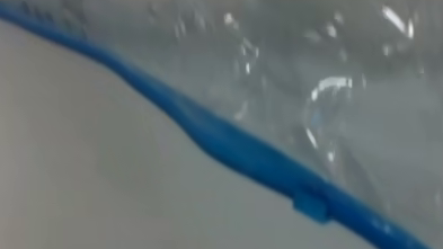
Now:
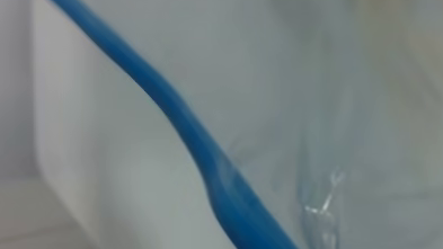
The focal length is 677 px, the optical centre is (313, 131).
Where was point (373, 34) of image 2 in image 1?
out of view
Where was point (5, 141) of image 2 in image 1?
out of view
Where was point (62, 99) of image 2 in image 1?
out of view
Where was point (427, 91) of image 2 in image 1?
out of view
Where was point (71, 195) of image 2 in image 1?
out of view
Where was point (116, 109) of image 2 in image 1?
out of view
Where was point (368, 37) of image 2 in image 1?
out of view
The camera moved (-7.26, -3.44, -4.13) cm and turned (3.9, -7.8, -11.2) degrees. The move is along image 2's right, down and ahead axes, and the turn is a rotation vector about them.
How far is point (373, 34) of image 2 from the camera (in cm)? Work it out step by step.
Same point in image 1: out of view, so can't triangulate
Depth ≈ 32.3 cm
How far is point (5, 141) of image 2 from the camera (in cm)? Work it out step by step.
Same point in image 1: out of view, so can't triangulate
Depth ≈ 78.5 cm
